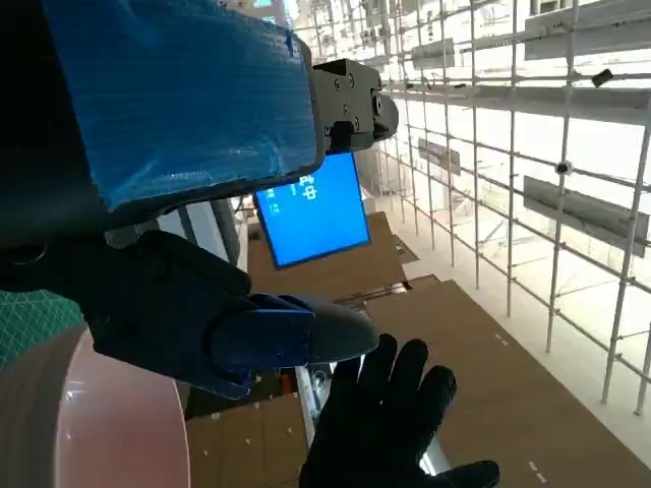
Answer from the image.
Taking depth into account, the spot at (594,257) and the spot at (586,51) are 1.3 m apart.
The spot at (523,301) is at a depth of 3.4 m.
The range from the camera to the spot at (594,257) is 2.7 m.
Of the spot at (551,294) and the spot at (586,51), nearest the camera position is the spot at (586,51).
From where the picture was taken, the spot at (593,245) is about 2.7 m away.
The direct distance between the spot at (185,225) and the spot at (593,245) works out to 2.8 m.
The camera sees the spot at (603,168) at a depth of 2.5 m.
